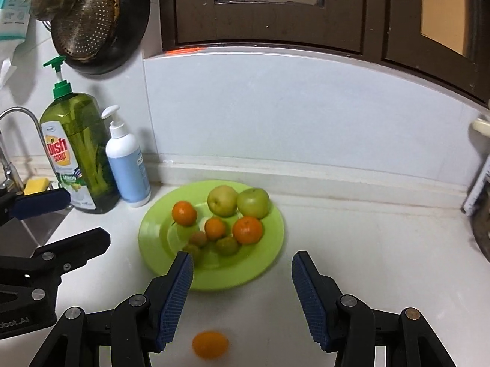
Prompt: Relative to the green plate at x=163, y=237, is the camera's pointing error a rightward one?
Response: yes

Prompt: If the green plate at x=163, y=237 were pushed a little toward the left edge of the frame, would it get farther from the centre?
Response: yes

